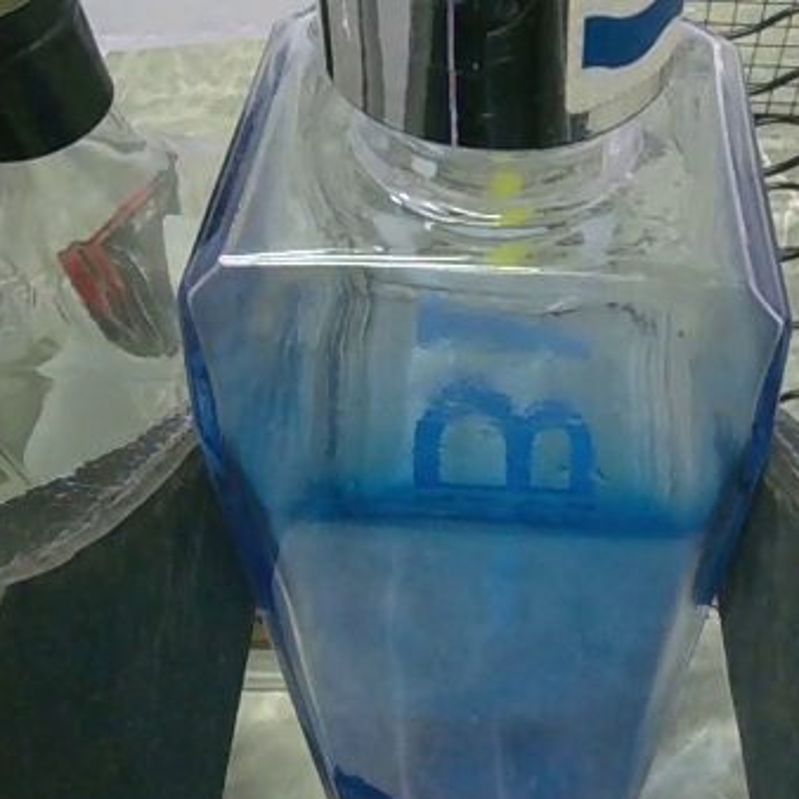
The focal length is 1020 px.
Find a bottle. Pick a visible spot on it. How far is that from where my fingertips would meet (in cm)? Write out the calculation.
Where the fingertips would meet: pixel (499, 391), depth ≈ 14.9 cm
Bottle: pixel (483, 301), depth ≈ 9.4 cm
Forward = object depth - fingertip depth = 9.4 - 14.9 = -5.5 cm
Right of the fingertips ≈ 0.1 cm
Down from the fingertips ≈ -1.5 cm
Total distance = √(forward² + right² + down²) = √((-5.5)² + 0.1² + (-1.5)²) = 5.7 cm
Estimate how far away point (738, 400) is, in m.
0.100
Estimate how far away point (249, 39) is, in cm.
57.3
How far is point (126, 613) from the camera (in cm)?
8.9
